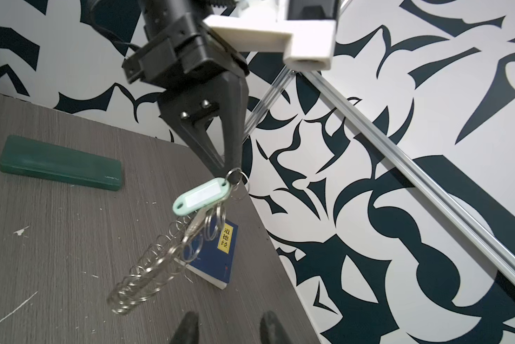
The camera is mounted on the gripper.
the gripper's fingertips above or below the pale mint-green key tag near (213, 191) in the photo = Below
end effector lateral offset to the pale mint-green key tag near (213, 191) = Left 13 mm
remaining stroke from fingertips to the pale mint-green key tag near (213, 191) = 101 mm
